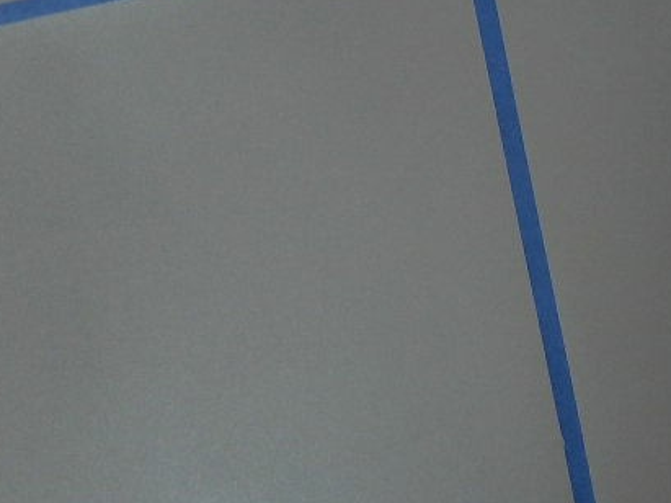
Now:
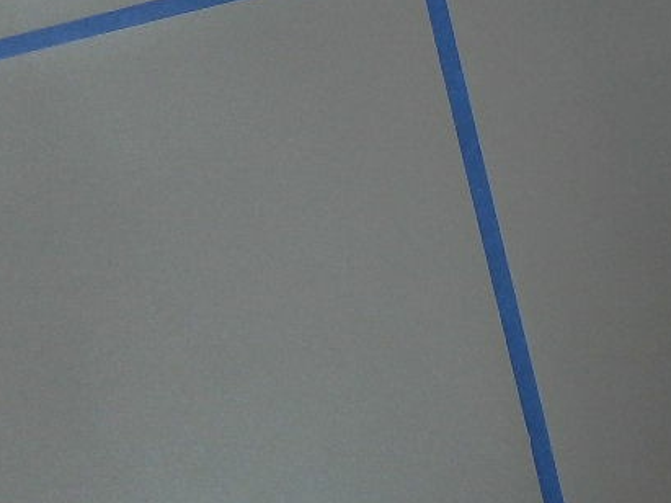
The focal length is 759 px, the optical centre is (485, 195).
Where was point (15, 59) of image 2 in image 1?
[24, 24]
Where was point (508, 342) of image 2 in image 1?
[544, 340]
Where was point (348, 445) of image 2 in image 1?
[372, 441]
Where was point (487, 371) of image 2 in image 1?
[520, 370]
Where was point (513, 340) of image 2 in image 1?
[549, 338]
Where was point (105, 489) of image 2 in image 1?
[116, 480]
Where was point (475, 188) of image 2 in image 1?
[515, 178]
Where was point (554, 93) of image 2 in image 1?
[602, 80]
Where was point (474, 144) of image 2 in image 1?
[515, 131]
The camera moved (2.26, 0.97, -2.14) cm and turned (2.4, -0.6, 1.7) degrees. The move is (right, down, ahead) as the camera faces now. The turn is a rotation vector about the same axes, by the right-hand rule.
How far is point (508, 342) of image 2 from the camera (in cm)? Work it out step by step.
Match in image 1: (544, 340)
Lens distortion: small
Corrected for the turn = (544, 340) rotated by (-2.4, 0.6, -1.7) degrees = (557, 371)
Shift in x = 557 - 508 = 49 px
Pixels from centre = 557 - 485 = 72 px
Depth = (focal length * move right - pixels from centre * move ahead) / shift = (759 * 2.26 - 72 * (-2.14)) / 49 = (1715.34 - (-154.08)) / 49 = 1869.42 / 49 = 38.2 cm
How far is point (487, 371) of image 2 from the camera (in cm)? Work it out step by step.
Match in image 1: (520, 370)
Lens distortion: small
Corrected for the turn = (520, 370) rotated by (-2.4, 0.6, -1.7) degrees = (534, 403)
Shift in x = 534 - 487 = 47 px
Pixels from centre = 534 - 485 = 49 px
Depth = (focal length * move right - pixels from centre * move ahead) / shift = (759 * 2.26 - 49 * (-2.14)) / 47 = (1715.34 - (-104.86)) / 47 = 1820.2 / 47 = 38.7 cm
